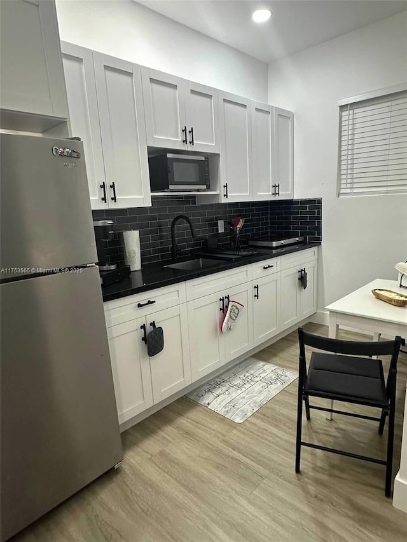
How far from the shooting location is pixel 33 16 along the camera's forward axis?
56.2 inches

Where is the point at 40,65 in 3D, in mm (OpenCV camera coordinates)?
(-714, -899, 1457)

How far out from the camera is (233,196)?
3.04 meters

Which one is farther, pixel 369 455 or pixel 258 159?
pixel 258 159

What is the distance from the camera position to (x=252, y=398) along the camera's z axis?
2.44 metres

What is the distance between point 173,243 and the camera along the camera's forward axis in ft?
9.40

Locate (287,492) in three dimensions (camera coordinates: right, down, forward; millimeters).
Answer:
(418, 1100, 1649)

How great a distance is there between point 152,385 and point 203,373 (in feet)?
1.60

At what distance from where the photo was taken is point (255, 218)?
12.9 feet

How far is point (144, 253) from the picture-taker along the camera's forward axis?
9.20ft

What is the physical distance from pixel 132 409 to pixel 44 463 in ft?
2.01

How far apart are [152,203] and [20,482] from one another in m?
2.07

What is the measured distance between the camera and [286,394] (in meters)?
2.47

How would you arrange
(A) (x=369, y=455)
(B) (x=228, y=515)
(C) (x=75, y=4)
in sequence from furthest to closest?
(C) (x=75, y=4)
(A) (x=369, y=455)
(B) (x=228, y=515)

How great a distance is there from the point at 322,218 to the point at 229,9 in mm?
2092

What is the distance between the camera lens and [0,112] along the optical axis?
140 centimetres

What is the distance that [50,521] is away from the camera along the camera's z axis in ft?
5.17

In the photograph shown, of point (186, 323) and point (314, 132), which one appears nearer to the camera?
point (186, 323)

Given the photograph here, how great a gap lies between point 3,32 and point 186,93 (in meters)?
1.41

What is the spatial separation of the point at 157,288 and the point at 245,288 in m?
0.95

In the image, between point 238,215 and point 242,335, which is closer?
point 242,335

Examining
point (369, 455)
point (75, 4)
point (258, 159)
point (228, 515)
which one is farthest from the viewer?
point (258, 159)

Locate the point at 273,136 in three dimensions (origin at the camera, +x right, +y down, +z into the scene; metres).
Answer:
(0.71, -1.37, 3.39)
